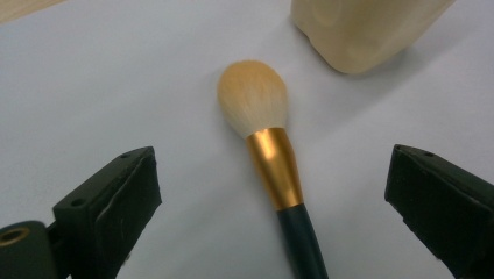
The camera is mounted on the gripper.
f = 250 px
the gold ferrule located at (268, 142) longest dimension: 0.045 metres
the gold ferrule located at (268, 142) physical width: 0.022 metres
estimated 3D distance, the makeup brush located at (253, 99) to the gold ferrule located at (268, 142): 0.026 metres
